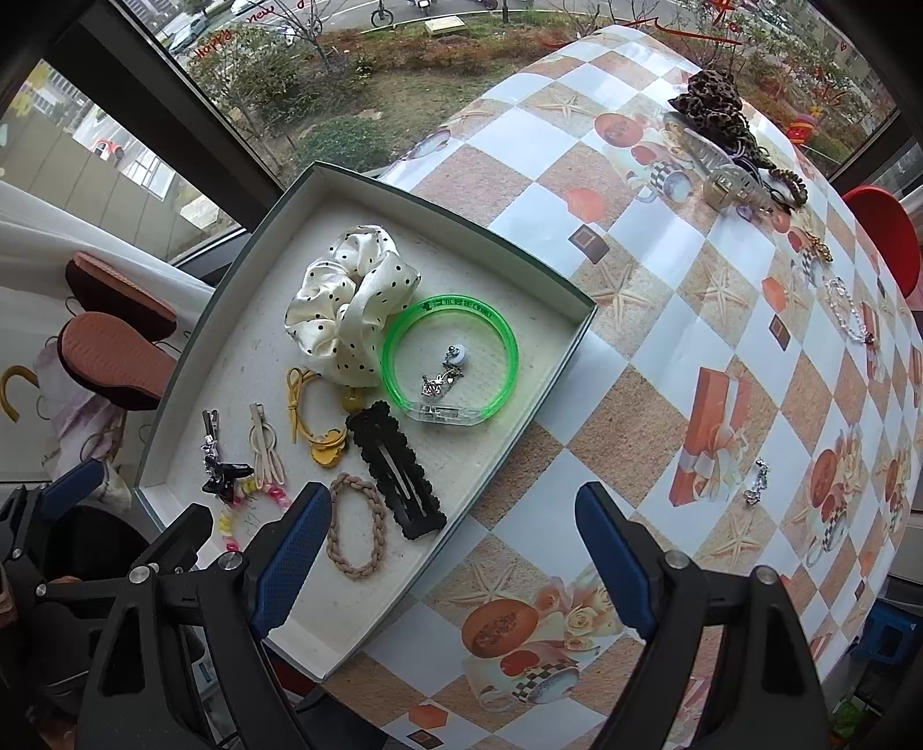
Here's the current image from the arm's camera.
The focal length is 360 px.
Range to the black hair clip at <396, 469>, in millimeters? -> 199 mm from the camera.
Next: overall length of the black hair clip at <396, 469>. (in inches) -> Probably 3.1 in.
